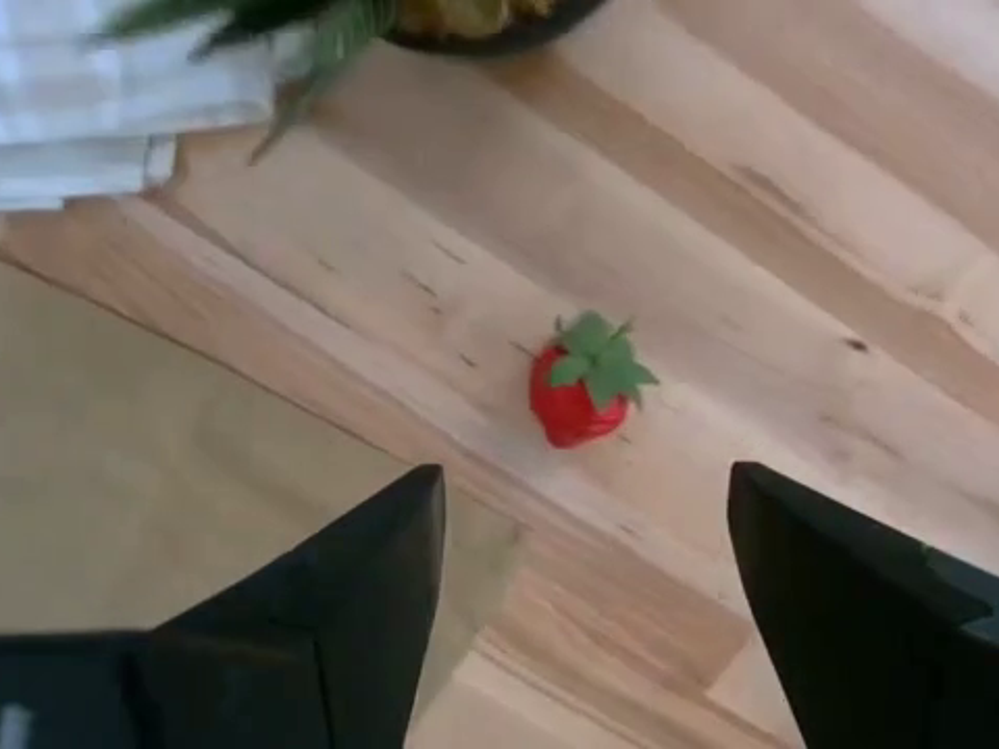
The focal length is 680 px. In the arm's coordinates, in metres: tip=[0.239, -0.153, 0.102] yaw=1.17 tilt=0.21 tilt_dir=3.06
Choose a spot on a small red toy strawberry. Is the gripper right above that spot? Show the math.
Small red toy strawberry: at (579, 390)
Spot straight below the gripper: (587, 383)
Error right in the picture: about -0.002 m
Error up in the picture: about -0.002 m
Picture right, in the arm's axes = (cos(yaw), sin(yaw)) = (cos(1.17), sin(1.17)) = (0.390, 0.921)
Picture up, in the arm's axes = (-sin(yaw), cos(yaw)) = (-0.921, 0.390)
Move = error right * picture right + error up * picture up = -0.002 * (0.390, 0.921) + (-0.002) * (-0.921, 0.390) = (0.001, -0.003) m
New position = tip + move = (0.239, -0.153) + (0.001, -0.003) = (0.240, -0.156) m
Distance to move = sqrt(0.001^2 + (-0.003)^2) = 0.003 m
Lined up (within 0.02 m)? 0.003 < 0.02, so yes
